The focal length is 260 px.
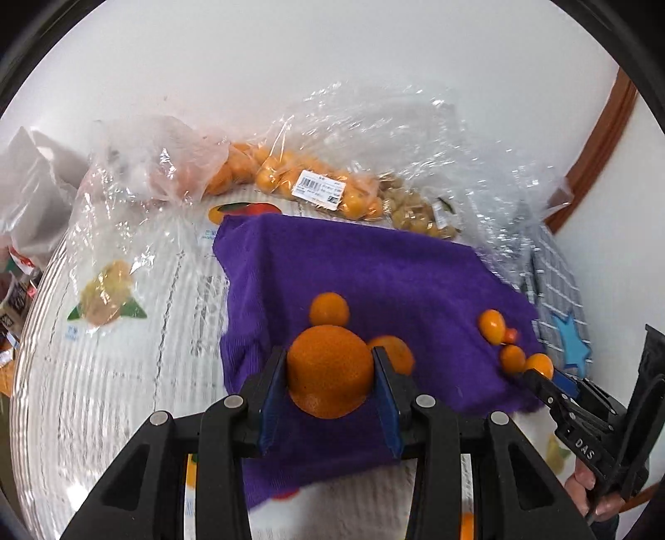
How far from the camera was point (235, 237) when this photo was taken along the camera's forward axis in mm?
213

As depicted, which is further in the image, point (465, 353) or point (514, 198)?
point (514, 198)

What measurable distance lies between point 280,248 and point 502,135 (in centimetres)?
47.1

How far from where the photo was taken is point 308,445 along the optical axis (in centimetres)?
14.3

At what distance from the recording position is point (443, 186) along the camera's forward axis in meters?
0.296

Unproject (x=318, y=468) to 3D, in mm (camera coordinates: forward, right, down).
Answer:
(118, -5, 101)

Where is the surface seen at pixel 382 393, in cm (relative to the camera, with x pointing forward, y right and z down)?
(9.0, 2.0, 4.0)

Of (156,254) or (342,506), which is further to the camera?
(156,254)

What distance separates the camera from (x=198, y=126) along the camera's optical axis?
0.283 m

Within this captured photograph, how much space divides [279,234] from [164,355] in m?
0.140

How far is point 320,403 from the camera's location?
0.099 meters

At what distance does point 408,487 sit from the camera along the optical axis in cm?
14.8

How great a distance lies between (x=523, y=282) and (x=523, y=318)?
116 millimetres

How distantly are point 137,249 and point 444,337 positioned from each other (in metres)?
0.308

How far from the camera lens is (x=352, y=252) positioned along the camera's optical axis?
254mm

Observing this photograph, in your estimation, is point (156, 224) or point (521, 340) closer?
point (156, 224)

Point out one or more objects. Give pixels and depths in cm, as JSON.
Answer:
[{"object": "large orange", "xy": [331, 370], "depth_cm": 10.0}, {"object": "purple cloth", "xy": [374, 270], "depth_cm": 26.3}]

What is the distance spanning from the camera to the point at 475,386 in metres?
0.213
